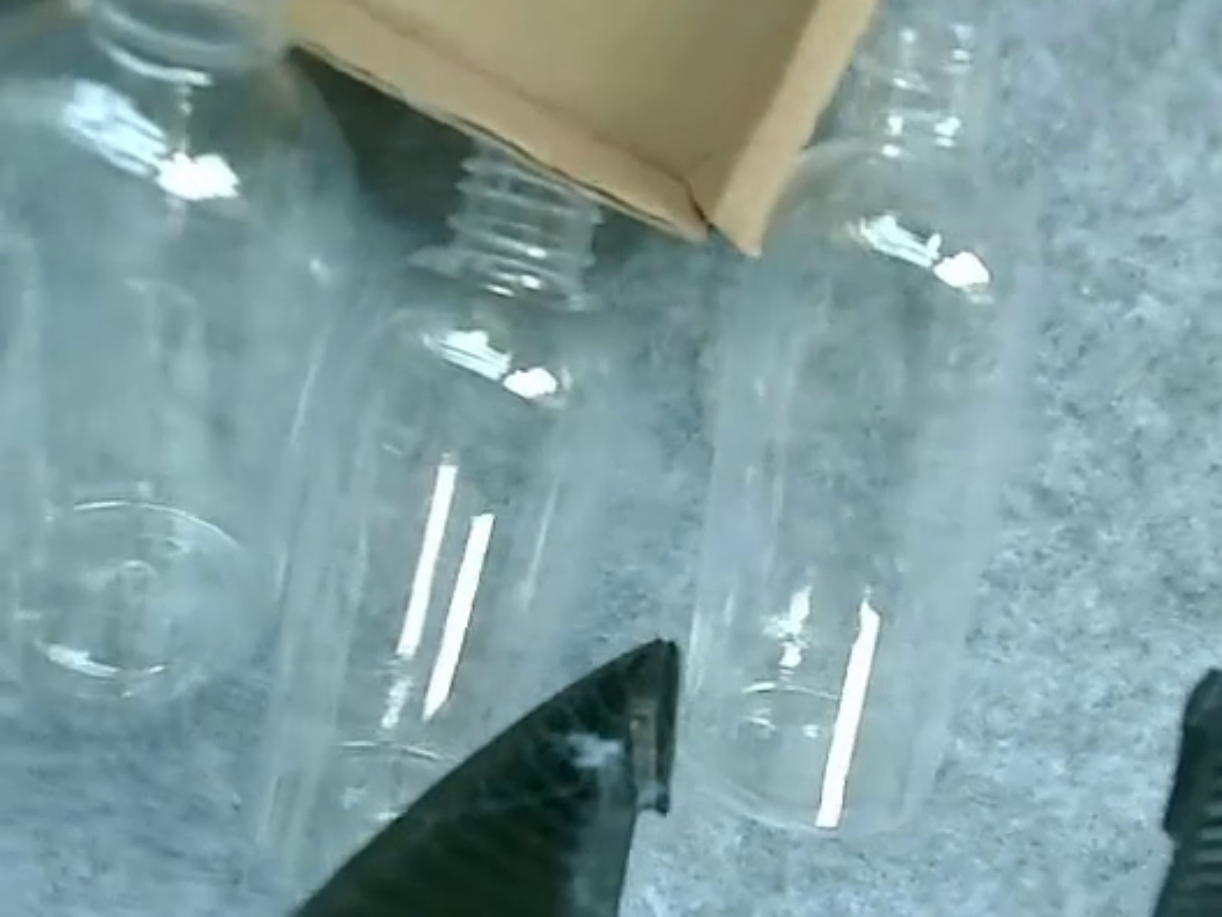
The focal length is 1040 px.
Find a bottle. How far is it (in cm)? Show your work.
Pixel: (177, 200)
Endpoints: (19, 323), (327, 323)
Size in the image = 327 - 19 = 308 px
Physical size ≈ 4.9 cm
Depth = focal length × physical size / size in the image = 1040 × 4.9 / 308 = 16.5 cm
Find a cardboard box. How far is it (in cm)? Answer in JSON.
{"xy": [660, 61], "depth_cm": 15.2}
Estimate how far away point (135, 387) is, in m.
0.170
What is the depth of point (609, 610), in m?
0.183
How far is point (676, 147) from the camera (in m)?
0.156
